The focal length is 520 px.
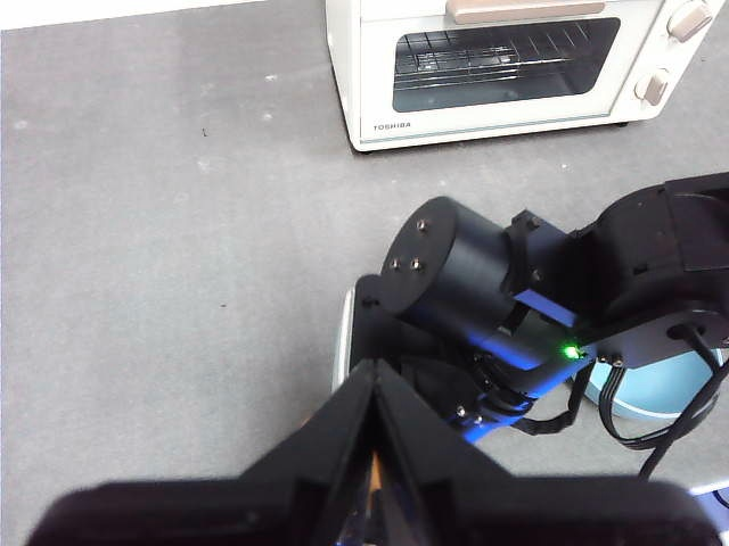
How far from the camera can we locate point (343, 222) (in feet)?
1.776

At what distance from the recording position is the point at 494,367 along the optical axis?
0.850 ft

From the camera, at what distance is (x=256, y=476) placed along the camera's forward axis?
0.077m

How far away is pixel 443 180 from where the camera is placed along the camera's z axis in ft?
1.895

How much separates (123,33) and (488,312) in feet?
2.332

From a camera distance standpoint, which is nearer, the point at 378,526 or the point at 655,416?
the point at 378,526

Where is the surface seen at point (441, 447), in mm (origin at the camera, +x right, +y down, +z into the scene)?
(11, 29, 87)

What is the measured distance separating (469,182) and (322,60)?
27.8 centimetres

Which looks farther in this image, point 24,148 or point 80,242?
point 24,148

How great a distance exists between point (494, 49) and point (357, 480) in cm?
48.4

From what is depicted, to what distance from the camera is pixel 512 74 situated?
1.707 ft

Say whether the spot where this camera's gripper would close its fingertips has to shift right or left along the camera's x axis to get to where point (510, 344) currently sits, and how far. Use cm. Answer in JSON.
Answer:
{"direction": "right", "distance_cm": 6.5}

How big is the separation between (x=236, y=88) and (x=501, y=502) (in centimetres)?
68.2

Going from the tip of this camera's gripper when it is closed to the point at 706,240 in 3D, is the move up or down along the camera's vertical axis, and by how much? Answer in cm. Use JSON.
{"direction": "up", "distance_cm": 4.3}

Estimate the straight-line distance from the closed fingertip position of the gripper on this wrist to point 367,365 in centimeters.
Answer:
0.8

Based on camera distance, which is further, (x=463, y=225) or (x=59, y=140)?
(x=59, y=140)

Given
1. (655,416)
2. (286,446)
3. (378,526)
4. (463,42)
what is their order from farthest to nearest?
(463,42)
(655,416)
(378,526)
(286,446)

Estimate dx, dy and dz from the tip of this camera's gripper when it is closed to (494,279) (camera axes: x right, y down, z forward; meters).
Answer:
(0.055, -0.027, 0.113)

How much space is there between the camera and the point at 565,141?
0.614 meters

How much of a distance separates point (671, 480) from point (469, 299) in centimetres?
29.6

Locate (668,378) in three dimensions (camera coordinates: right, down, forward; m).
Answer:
(0.250, 0.089, 0.441)

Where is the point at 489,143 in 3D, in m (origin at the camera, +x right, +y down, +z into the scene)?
(0.137, -0.154, 0.612)

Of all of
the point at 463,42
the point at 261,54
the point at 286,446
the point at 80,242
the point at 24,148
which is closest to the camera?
the point at 286,446

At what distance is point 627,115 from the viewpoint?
1.932 ft

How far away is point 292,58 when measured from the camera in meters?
0.693

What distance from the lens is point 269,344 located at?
18.18 inches

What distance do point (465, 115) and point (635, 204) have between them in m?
0.351
